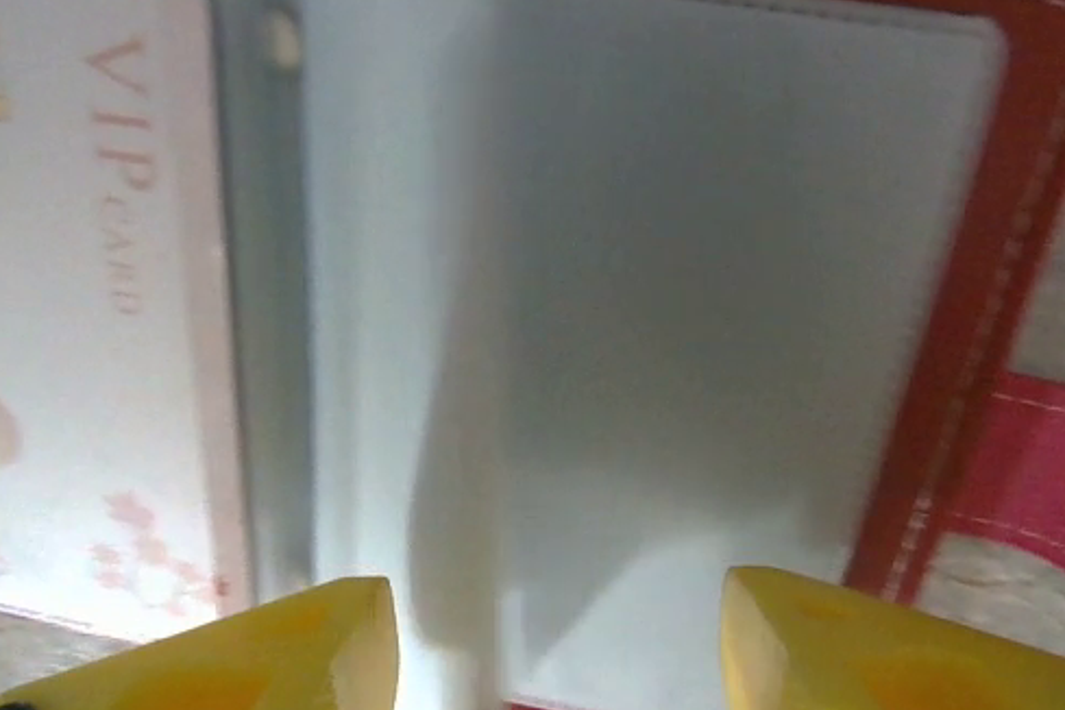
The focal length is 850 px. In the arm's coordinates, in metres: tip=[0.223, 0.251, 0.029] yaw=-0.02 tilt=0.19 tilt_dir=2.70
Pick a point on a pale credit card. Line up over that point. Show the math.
Pale credit card: at (46, 469)
Spot straight below the gripper: (579, 520)
Offset right in the image ≈ -0.066 m
Offset up in the image ≈ 0.008 m
Image right, in the arm's axes = (cos(yaw), sin(yaw)) = (cos(-0.02), sin(-0.02)) = (1.000, -0.020)
Image up, in the arm's axes = (-sin(yaw), cos(yaw)) = (0.020, 1.000)
Move = offset right × image right + offset up × image up = -0.066 × (1.000, -0.020) + 0.008 × (0.020, 1.000) = (-0.066, 0.009) m
Target = tip + move = (0.223, 0.251) + (-0.066, 0.009) = (0.157, 0.260) m
Distance to move = √((-0.066)² + 0.009²) = 0.067 m
Lined up before moving (within 0.02 m)? 0.067 ≥ 0.02, so no
